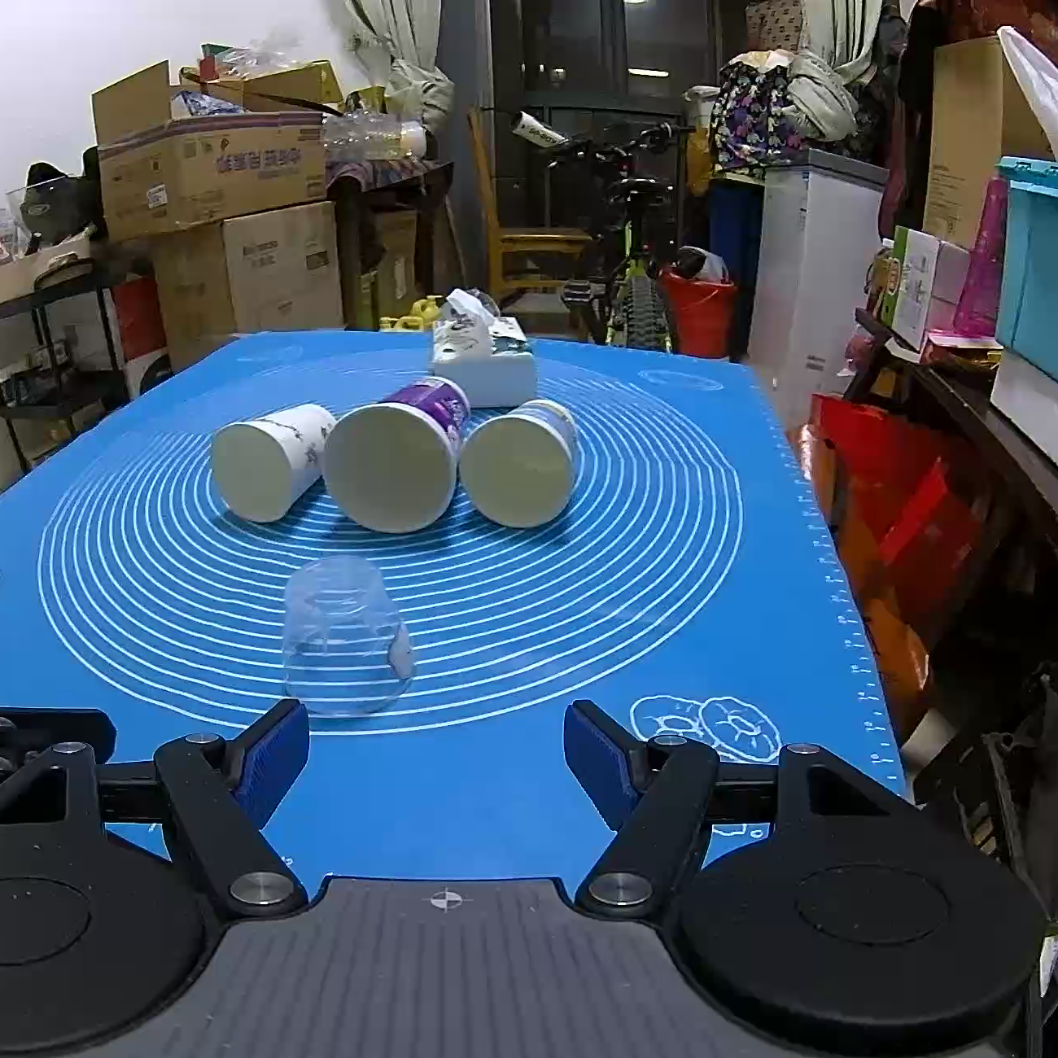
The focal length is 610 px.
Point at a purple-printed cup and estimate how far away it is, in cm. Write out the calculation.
Position in the image: (391, 453)
Edges: (328, 439), (457, 463)
Size in the image = √((457 - 328)² + (463 - 439)²) = 131 px
True size ≈ 7.8 cm
Distance from the camera = focal length × true size / size in the image = 610 × 7.8 / 131 = 36.3 cm
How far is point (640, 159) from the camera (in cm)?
131.4
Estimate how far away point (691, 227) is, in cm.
216.7
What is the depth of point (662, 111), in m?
2.243
